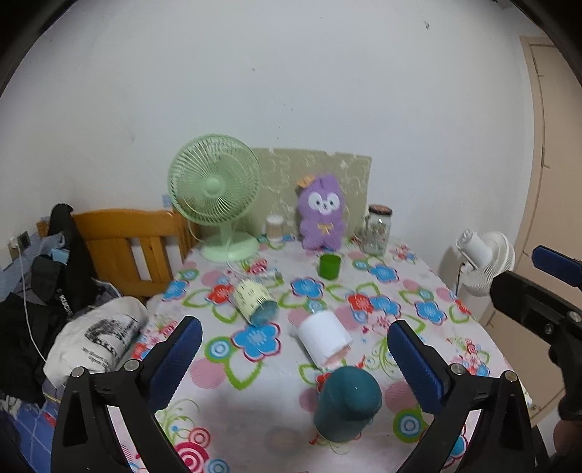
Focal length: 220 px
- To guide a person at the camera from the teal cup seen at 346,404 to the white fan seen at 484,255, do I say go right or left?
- Right.
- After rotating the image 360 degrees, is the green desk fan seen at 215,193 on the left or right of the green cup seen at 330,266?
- Left.
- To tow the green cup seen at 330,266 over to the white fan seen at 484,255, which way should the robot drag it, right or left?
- Right.
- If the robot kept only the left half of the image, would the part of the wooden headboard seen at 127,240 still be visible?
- Yes.
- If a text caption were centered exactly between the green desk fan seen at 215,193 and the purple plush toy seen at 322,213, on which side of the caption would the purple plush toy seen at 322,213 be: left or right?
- Right.
